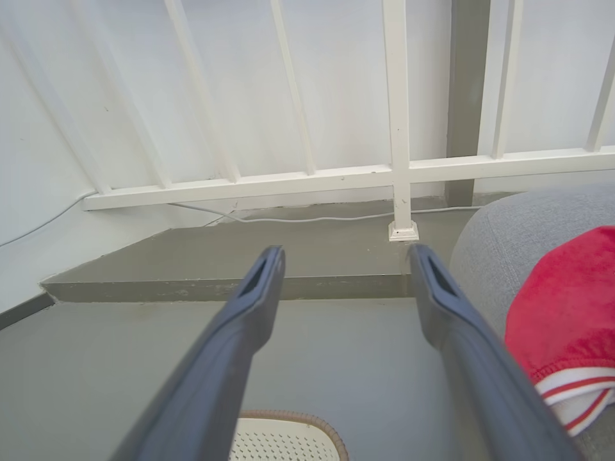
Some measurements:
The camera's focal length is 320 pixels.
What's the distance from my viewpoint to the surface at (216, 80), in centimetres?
I'd say 89.6 centimetres.

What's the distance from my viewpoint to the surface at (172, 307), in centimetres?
I'd say 84.2 centimetres.

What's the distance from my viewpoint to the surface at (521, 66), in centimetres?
I'd say 68.4 centimetres.

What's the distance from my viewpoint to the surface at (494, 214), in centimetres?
I'd say 36.9 centimetres.

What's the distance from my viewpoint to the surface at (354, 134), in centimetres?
I'd say 90.6 centimetres.

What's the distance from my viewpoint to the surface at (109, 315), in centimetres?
I'd say 86.7 centimetres.

